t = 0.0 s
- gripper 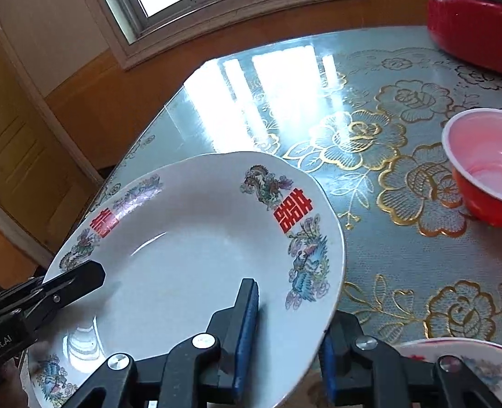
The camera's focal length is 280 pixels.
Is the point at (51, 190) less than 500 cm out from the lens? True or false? true
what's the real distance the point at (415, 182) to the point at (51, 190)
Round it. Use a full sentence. The distance separating the point at (415, 182) and the point at (51, 190) is roughly 263 cm.
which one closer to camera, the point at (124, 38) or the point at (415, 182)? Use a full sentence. Checking the point at (124, 38) against the point at (415, 182), the one with less depth is the point at (415, 182).
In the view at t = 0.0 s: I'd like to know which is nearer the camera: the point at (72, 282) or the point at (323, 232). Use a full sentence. Of the point at (72, 282) and the point at (323, 232), the lower depth value goes to the point at (323, 232).
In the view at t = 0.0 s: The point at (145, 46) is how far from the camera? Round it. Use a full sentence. The distance from the camera to the point at (145, 46) comes out to 139 cm.
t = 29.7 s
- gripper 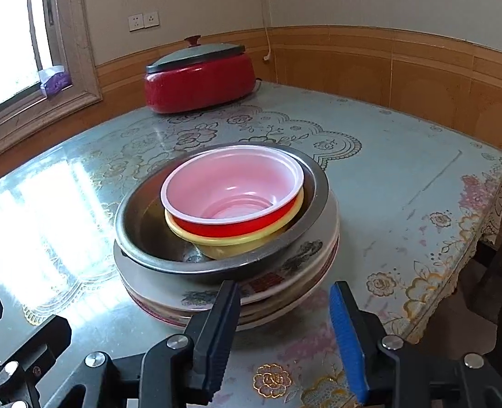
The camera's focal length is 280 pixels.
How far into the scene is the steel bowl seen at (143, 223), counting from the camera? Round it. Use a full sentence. The steel bowl seen at (143, 223) is at a depth of 24 cm.
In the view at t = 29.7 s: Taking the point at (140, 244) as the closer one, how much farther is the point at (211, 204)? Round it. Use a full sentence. The additional distance from the camera to the point at (211, 204), beyond the point at (140, 244), is 5 cm.
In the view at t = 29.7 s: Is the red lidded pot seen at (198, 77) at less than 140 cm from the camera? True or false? true
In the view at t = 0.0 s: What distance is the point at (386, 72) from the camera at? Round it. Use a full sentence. The point at (386, 72) sits 38 cm from the camera.
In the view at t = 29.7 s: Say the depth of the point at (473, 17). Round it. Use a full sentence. From the lens, the point at (473, 17) is about 66 cm away.
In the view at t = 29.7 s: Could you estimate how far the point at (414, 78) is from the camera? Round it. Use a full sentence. Relative to the camera, the point at (414, 78) sits at a depth of 103 cm.
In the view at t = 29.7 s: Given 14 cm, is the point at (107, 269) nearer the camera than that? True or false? false
